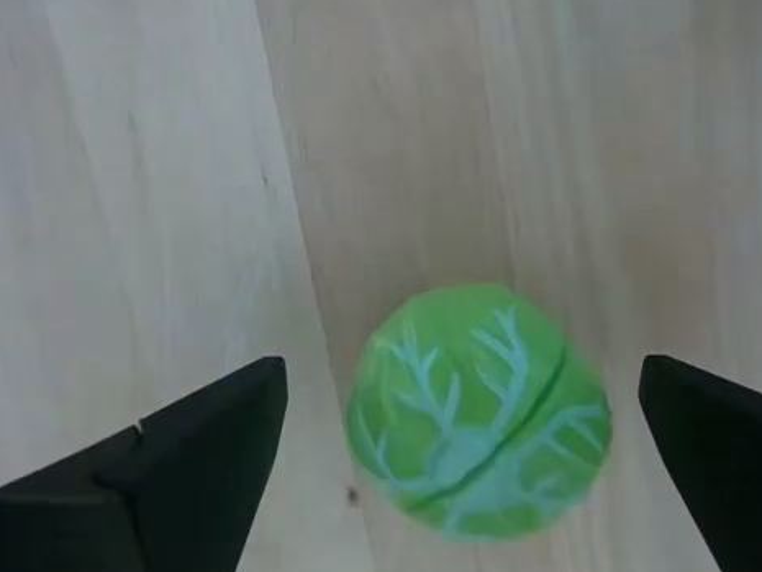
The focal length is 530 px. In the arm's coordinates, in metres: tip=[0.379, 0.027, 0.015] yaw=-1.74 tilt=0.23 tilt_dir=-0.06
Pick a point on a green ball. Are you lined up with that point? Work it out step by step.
Green ball: at (479, 423)
Where the gripper would land: (469, 384)
Gap right in the picture ~ 0.000 m
Gap up in the picture ~ -0.001 m
Picture right, in the arm's axes = (cos(yaw), sin(yaw)) = (cos(-1.74), sin(-1.74)) = (-0.168, -0.986)
Picture up, in the arm's axes = (-sin(yaw), cos(yaw)) = (0.986, -0.168)
Move = gap right * picture right + gap up * picture up = 0.000 * (-0.168, -0.986) + (-0.001) * (0.986, -0.168) = (-0.001, 0.000) m
Goal = tip + move = (0.379, 0.027) + (-0.001, 0.000) = (0.378, 0.027) m
Length of the move = sqrt((-0.001)**2 + 0.000**2) = 0.001 m
Lined up (within 0.02 m)? 0.001 < 0.02, so yes
